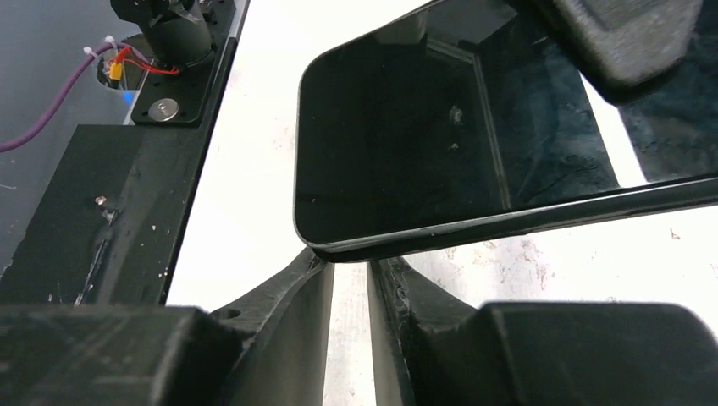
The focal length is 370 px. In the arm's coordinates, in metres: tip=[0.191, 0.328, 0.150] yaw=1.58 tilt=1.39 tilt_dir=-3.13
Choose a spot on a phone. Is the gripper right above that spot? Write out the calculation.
Phone: at (467, 145)
Where the gripper would land: (348, 247)
Offset right in the picture ≈ 0.030 m
Offset up in the picture ≈ -0.001 m
Picture right, in the arm's axes = (cos(yaw), sin(yaw)) = (cos(1.58), sin(1.58)) = (-0.009, 1.000)
Picture up, in the arm's axes = (-sin(yaw), cos(yaw)) = (-1.000, -0.009)
Move = offset right × picture right + offset up × picture up = 0.030 × (-0.009, 1.000) + (-0.001) × (-1.000, -0.009) = (0.001, 0.030) m
Target = tip + move = (0.191, 0.328) + (0.001, 0.030) = (0.192, 0.358) m
Distance to move = √(0.001² + 0.030²) = 0.030 m
Lined up (within 0.02 m)? 0.030 ≥ 0.02, so no
